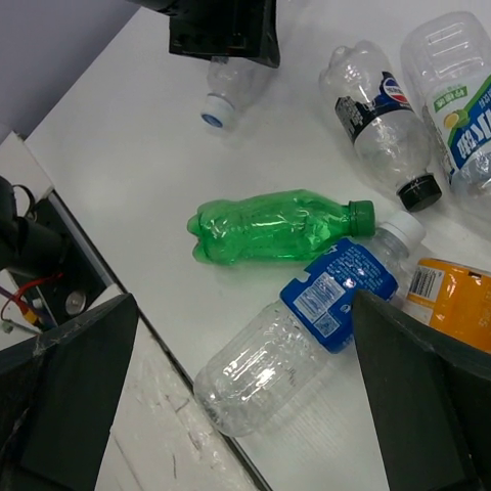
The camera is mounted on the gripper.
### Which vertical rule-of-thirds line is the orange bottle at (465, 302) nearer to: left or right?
right

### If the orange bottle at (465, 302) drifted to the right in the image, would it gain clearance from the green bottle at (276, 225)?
yes

